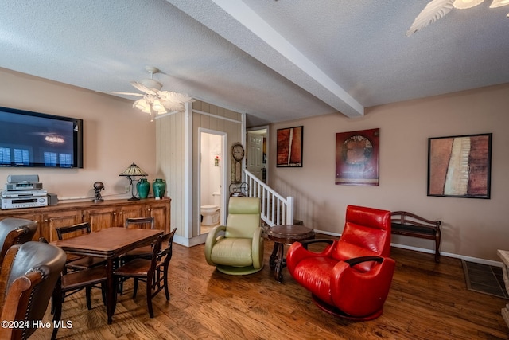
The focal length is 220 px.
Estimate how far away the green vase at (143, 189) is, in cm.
431.6
